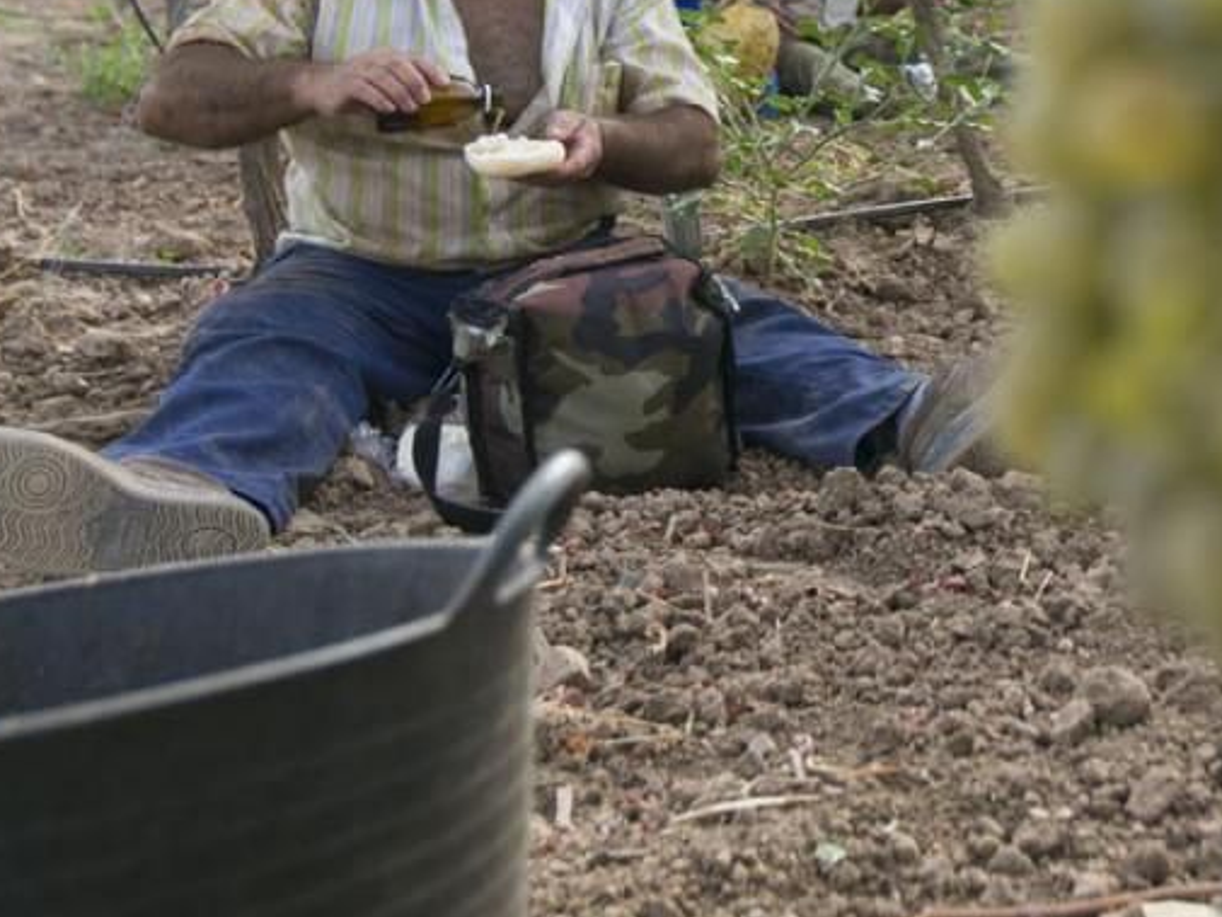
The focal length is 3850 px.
> What's the range from the camera to the dry stick at column 1114, row 901 in centimeters?
260
> What depth would a depth sensor at the camera report for the man sitting on ground at column 412, row 194 in centimeters?
369
> whether the spot at pixel column 586, row 727 is farther from the viewer than the camouflage bag at column 594, row 376
(Y/N)
N.
> Which one is more distant from the lens: the spot at pixel column 746, row 712 or the spot at pixel column 562, row 393?
spot at pixel column 562, row 393
> The white sneaker at column 78, row 506 — depth in centimeters?
317
> How far is the spot at pixel column 736, row 417 from me, looking through this camera in centimeters?
360
